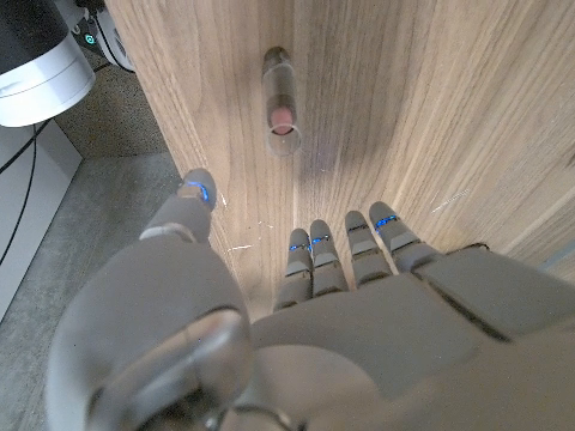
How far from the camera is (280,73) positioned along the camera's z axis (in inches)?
5.90

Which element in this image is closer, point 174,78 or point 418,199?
point 174,78

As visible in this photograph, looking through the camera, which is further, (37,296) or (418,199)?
(37,296)

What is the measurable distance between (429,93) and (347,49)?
7.1 cm

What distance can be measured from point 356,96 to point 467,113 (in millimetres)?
89

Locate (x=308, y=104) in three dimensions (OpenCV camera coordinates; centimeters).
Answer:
(1.4, -7.5, 20.4)

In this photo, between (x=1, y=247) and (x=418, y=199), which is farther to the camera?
(x=1, y=247)

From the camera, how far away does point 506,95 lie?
0.21 metres

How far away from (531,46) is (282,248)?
263mm

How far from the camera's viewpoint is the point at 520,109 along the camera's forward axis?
224mm

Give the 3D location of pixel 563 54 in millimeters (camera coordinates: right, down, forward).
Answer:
(176, -95, 197)

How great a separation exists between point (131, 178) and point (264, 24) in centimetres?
122.3

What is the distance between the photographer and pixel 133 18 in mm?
152

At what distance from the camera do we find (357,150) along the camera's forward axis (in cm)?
23.9

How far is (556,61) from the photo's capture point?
0.20 metres

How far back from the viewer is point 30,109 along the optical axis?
32.4 centimetres

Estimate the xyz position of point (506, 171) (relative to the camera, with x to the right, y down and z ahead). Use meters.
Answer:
(0.202, -0.037, 0.273)

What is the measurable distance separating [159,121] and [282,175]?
11.2cm

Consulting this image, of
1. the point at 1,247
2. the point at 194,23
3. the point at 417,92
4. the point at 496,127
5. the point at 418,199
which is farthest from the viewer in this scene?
the point at 1,247

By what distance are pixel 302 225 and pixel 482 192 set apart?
0.18 metres

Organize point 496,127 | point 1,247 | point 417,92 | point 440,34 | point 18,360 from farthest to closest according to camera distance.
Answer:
point 1,247, point 18,360, point 496,127, point 417,92, point 440,34

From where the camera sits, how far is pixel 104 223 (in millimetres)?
1023

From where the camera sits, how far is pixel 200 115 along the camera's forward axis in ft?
0.66
